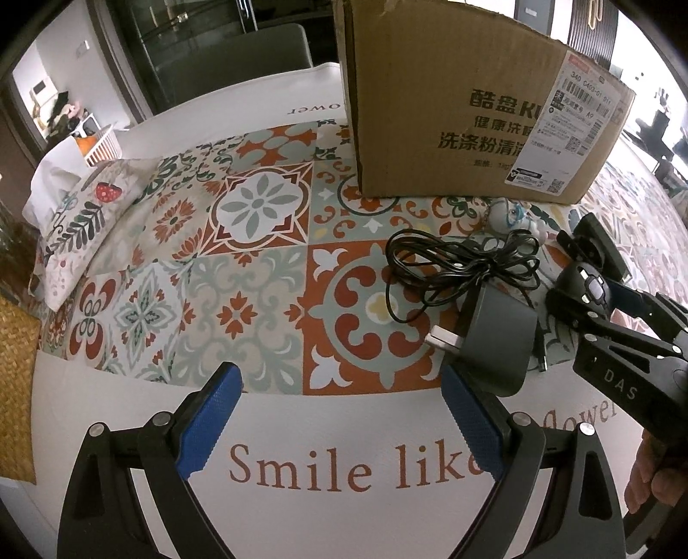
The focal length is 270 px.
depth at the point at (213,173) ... 24.0 cm
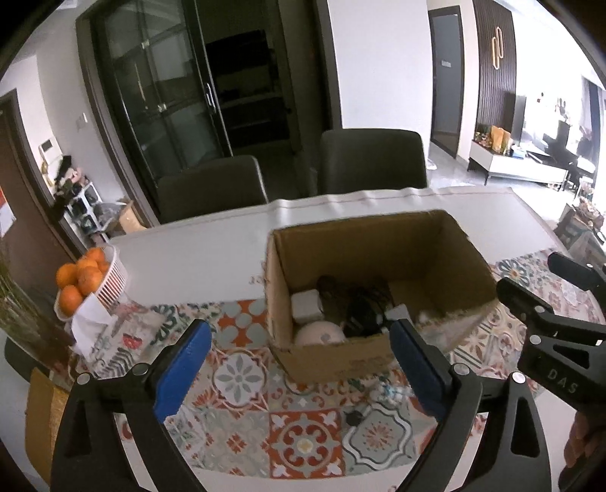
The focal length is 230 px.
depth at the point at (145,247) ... 56.4 cm
